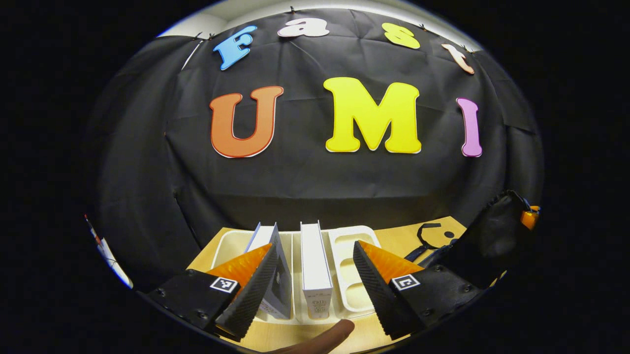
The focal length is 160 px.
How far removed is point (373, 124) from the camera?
0.45 meters

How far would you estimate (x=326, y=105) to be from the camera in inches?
17.58

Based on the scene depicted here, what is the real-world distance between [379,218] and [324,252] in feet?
1.44

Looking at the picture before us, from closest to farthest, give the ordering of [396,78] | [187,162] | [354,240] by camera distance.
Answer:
1. [354,240]
2. [396,78]
3. [187,162]

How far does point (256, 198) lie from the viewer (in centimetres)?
52.3

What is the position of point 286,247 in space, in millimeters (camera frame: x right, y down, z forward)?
(-62, 171, 310)

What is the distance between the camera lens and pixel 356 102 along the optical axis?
435mm

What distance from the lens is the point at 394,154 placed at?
0.47 metres

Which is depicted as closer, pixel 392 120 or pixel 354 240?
pixel 354 240

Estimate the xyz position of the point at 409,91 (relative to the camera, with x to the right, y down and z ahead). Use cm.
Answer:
(34.7, -36.6, 40.1)

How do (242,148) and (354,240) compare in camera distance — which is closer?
(354,240)

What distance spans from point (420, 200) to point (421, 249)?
21.7 cm

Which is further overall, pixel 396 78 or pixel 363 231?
pixel 396 78

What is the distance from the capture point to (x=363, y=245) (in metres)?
0.13

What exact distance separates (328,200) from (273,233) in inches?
11.54

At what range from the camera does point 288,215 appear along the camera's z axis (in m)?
0.54

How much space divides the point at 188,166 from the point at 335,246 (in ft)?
2.09

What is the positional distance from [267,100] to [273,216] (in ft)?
1.53

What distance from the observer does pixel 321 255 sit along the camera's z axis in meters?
0.18

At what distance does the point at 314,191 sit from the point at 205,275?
0.46 m

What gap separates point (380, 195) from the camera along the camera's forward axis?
20.06 inches

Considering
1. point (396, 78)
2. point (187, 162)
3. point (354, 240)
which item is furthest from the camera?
point (187, 162)

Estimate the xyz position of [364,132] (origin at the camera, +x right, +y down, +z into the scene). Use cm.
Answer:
(16.1, -17.3, 46.2)
